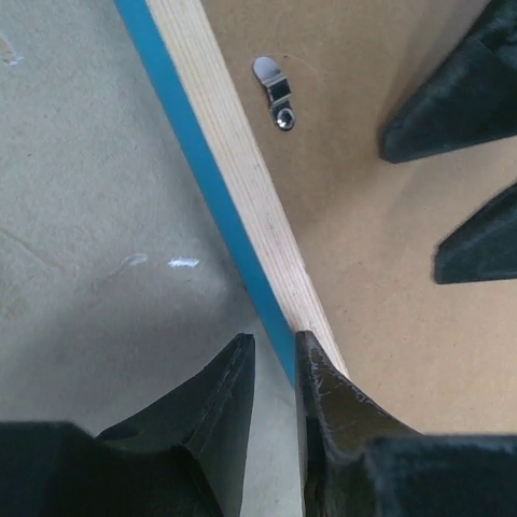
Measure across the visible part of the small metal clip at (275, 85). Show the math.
True span: about 2.3 cm
Edge pixels: (263, 56), (292, 127)
Span in the image = sqrt((292 - 263)^2 + (127 - 56)^2) = 77 px
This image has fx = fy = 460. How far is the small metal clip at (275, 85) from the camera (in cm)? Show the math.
Distance = focal length * true span / span in the image = 460 * 2.3 / 77 = 13.7 cm
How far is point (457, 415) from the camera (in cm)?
21.9
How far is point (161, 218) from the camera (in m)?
0.140
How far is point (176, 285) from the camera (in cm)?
14.5
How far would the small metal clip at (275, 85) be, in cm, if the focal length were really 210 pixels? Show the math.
Distance = focal length * true span / span in the image = 210 * 2.3 / 77 = 6.3 cm
